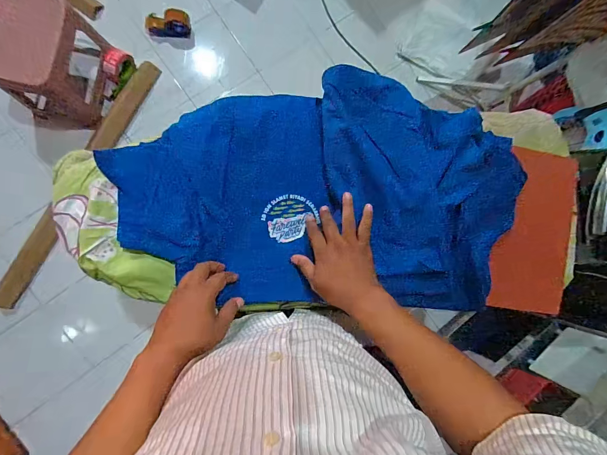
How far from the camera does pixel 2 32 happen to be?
2.923ft

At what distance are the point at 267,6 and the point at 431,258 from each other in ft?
4.029

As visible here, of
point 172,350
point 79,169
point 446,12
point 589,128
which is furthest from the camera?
point 446,12

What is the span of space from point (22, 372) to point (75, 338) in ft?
0.573

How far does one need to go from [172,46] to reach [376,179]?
1096mm

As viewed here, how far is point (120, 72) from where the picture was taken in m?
1.110

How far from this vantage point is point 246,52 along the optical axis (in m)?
1.256

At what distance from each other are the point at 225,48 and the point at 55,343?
130.9 cm

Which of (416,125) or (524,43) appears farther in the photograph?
(524,43)

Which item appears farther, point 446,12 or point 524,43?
point 446,12

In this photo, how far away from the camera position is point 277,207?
546 millimetres

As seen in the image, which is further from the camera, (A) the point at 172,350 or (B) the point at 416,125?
(B) the point at 416,125

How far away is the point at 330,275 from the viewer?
0.484m

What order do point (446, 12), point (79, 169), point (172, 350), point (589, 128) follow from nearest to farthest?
1. point (172, 350)
2. point (79, 169)
3. point (589, 128)
4. point (446, 12)

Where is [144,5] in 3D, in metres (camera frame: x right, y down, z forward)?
(-0.586, -0.818, 1.172)

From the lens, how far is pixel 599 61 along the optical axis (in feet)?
3.032

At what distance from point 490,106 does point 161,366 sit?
4.923 feet

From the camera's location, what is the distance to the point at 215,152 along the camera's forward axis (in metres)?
0.527

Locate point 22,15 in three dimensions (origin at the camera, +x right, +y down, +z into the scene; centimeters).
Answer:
(-77.2, -58.3, 87.4)

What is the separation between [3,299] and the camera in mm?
1093

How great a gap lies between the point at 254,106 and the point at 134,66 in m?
0.866

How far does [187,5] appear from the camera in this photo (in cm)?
120.0

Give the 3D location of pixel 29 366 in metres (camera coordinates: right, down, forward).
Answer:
(-0.985, 0.501, 1.143)
